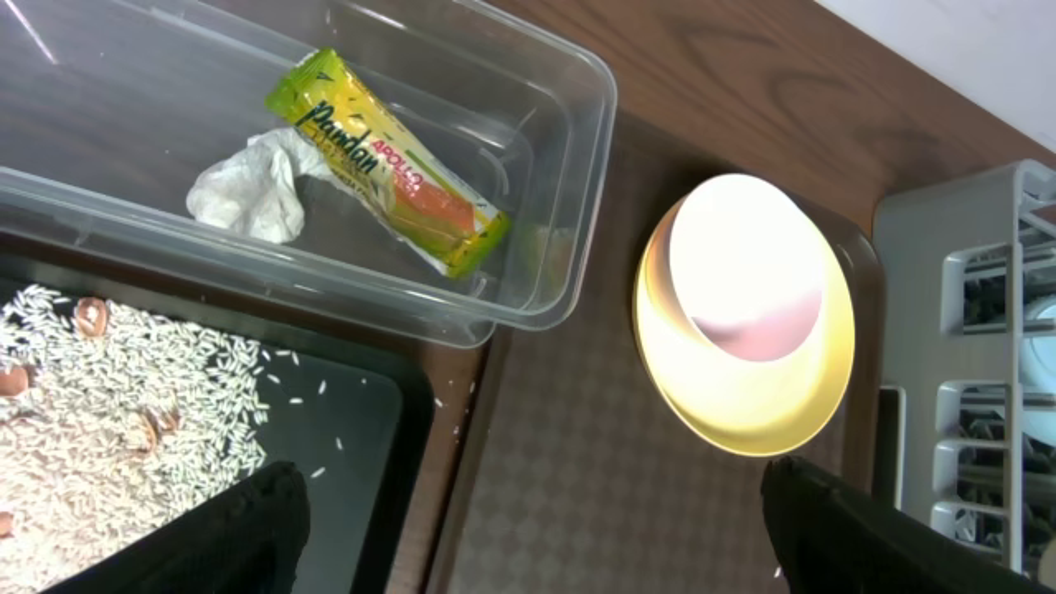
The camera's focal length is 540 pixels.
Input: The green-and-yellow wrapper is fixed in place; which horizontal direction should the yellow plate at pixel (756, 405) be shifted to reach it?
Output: left
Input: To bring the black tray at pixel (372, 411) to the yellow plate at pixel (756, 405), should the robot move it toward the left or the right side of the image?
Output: right
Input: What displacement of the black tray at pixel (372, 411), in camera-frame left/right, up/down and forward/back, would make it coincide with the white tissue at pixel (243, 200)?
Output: left: 0.048 m; up: 0.106 m; back: 0.041 m
